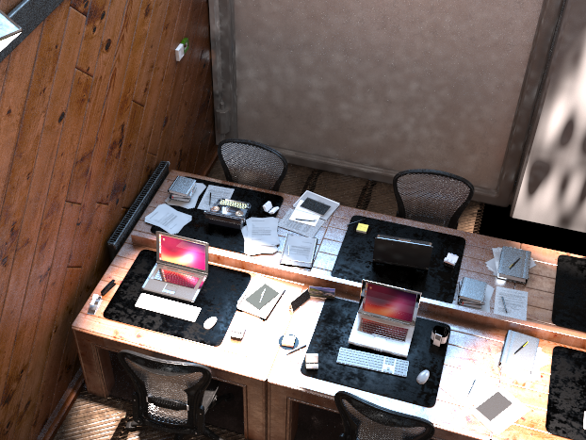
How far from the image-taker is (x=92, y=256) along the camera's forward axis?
19.1 feet

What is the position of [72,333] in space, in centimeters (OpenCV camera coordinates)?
(-155, 79, 576)

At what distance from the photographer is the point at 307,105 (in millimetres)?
7520

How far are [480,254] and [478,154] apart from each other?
1546 millimetres

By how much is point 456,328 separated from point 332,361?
0.88 meters

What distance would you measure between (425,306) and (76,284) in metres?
2.37

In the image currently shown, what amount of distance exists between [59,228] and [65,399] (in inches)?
52.5

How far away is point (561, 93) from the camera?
6372mm

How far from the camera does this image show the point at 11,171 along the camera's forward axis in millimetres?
4561

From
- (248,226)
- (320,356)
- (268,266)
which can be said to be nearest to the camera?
(320,356)

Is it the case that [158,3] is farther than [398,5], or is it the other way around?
[398,5]

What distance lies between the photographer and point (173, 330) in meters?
5.45

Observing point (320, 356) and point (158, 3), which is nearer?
point (320, 356)

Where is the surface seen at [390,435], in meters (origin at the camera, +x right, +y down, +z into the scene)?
(0.56, 1.25, 4.85)

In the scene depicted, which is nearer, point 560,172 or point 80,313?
point 80,313

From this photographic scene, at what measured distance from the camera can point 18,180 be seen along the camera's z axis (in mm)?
4648

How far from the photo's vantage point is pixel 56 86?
4.84 m

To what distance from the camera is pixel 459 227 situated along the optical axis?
7.34 metres

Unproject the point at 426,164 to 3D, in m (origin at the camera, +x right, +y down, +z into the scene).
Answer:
(1.19, -0.50, 7.57)

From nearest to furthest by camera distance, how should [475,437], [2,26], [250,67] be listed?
[2,26]
[475,437]
[250,67]

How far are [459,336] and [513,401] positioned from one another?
1.85 feet

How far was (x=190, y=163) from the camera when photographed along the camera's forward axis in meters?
7.44

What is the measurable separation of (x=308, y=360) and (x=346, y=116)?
2875 millimetres
